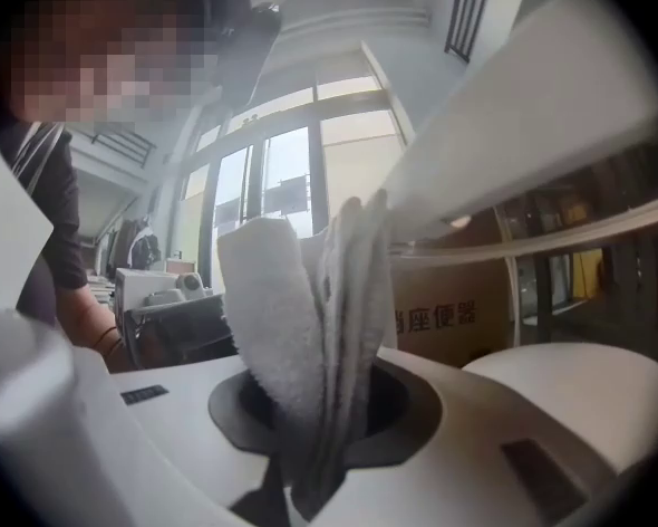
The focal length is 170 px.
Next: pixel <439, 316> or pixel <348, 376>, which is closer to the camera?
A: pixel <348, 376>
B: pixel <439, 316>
A
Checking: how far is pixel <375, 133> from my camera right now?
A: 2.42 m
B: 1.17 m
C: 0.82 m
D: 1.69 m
D
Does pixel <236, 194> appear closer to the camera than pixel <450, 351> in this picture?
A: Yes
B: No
B
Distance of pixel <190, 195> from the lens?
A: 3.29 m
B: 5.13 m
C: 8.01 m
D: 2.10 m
D
